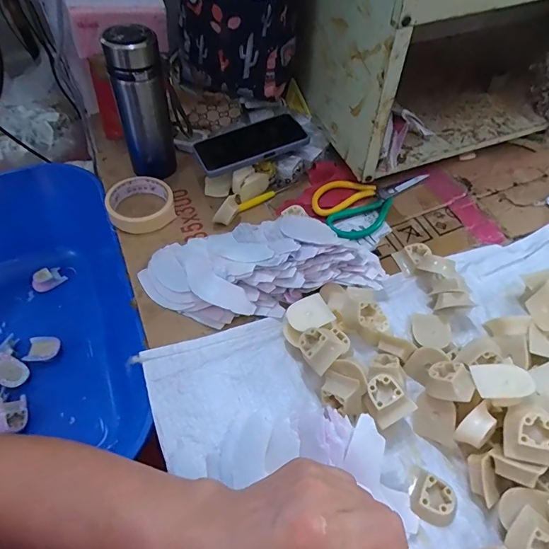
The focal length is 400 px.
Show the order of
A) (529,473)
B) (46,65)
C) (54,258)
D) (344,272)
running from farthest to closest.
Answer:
(46,65)
(54,258)
(344,272)
(529,473)

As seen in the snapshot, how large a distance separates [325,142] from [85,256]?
1.714ft

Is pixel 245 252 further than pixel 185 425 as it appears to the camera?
Yes

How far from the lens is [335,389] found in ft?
1.342

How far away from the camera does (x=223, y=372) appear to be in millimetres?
447

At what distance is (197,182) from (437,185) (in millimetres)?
373

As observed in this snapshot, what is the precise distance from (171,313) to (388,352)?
26.0 centimetres

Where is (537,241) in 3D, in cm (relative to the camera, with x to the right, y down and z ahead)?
(37.0, -4.6, 55.8)

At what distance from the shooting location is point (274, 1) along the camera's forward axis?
49.5 centimetres

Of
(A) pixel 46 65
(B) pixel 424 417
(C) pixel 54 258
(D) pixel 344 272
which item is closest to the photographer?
(B) pixel 424 417

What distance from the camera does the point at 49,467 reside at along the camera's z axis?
258 mm

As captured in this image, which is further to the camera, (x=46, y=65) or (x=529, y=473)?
(x=46, y=65)

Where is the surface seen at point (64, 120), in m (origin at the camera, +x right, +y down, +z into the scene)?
(-0.605, -0.444, 1.146)

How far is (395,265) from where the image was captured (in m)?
0.540

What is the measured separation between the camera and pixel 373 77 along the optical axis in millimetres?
469

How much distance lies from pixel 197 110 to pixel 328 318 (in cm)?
43.3

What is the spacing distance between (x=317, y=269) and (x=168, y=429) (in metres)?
0.241

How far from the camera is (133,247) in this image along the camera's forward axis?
550 mm

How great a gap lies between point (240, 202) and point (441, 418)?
390 mm

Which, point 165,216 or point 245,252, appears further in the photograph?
point 165,216

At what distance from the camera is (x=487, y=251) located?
546 mm

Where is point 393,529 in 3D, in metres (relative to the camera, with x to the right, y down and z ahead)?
(0.058, 0.124, 0.194)

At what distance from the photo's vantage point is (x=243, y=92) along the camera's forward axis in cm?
59.2
